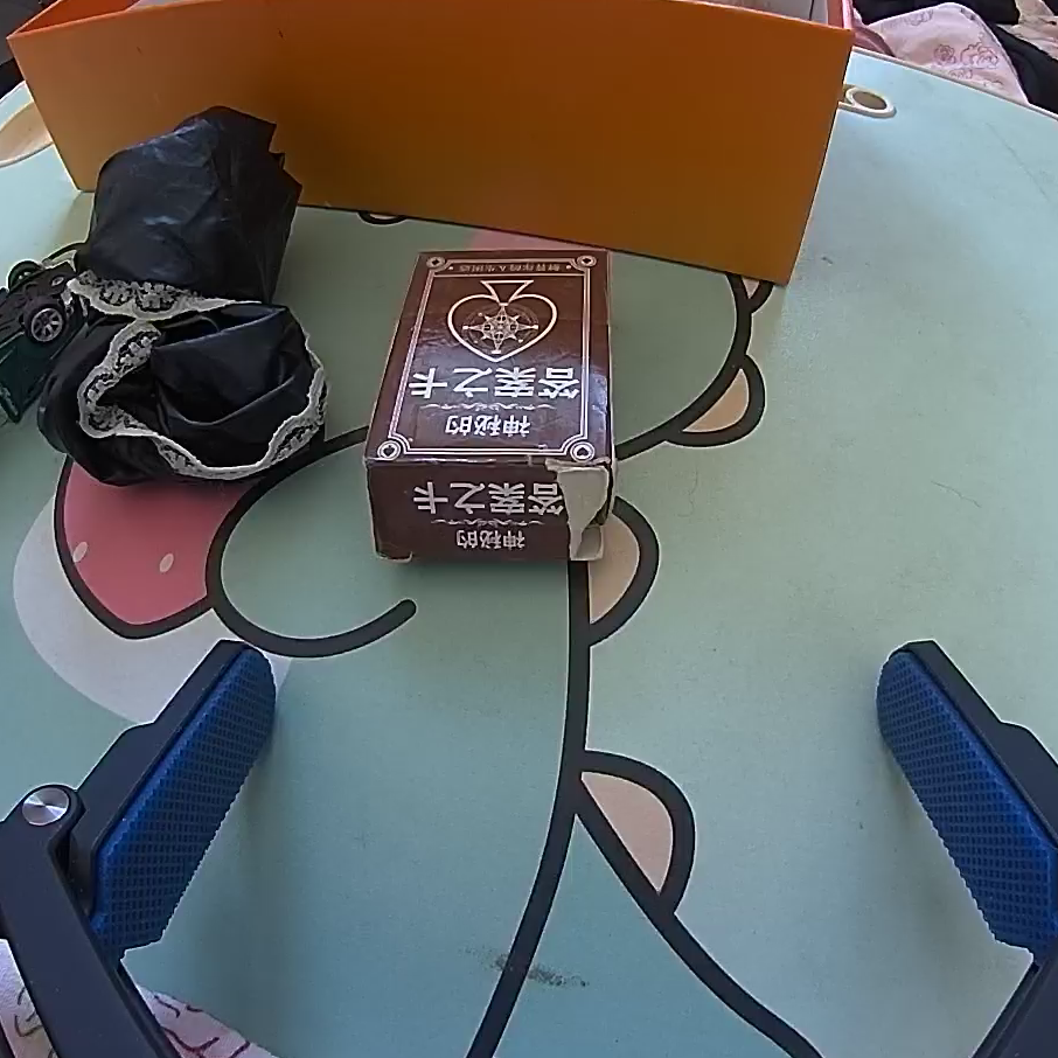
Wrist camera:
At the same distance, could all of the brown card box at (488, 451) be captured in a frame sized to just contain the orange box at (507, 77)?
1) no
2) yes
2
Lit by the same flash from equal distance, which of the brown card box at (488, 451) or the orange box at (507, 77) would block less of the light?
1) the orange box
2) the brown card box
2
